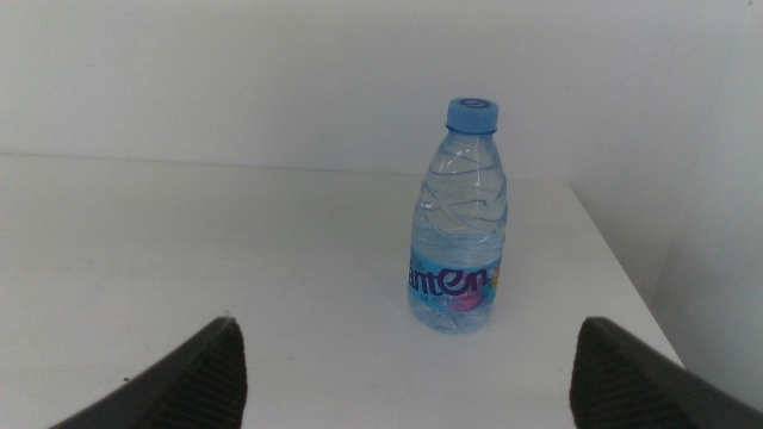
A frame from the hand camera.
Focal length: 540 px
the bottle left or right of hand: Right.
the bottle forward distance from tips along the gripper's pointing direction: 9 inches.
